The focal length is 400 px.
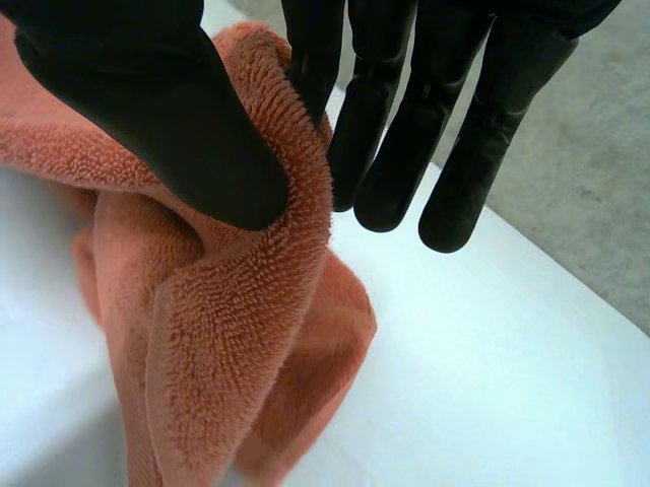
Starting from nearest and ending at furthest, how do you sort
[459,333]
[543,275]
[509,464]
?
[509,464] < [459,333] < [543,275]

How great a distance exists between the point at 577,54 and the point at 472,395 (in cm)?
49.9

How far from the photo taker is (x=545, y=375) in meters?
0.370

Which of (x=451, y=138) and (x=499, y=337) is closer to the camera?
(x=499, y=337)

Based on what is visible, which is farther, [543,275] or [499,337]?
[543,275]

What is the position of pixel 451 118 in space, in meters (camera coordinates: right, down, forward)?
(0.210, -0.198, 0.645)

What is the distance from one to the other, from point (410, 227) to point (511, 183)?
27.2cm

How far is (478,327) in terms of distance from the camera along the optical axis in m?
0.385

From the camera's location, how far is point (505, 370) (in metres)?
0.347

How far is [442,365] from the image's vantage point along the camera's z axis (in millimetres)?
321

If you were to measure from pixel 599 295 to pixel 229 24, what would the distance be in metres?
0.757

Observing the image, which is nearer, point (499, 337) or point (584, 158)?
point (499, 337)

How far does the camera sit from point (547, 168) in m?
0.605

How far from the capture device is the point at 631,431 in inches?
14.79

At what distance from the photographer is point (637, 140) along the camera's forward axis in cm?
54.2

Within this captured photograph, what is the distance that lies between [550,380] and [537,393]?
3.4 cm

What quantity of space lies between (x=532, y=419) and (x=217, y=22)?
0.700 m

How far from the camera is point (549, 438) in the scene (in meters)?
0.308

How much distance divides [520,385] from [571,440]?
0.053 m

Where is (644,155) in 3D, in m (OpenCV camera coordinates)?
(0.443, -0.116, 0.544)

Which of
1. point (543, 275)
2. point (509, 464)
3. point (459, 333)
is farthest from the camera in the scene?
point (543, 275)

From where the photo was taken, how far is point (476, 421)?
287 mm

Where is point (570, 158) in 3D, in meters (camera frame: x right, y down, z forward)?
(0.368, -0.120, 0.586)
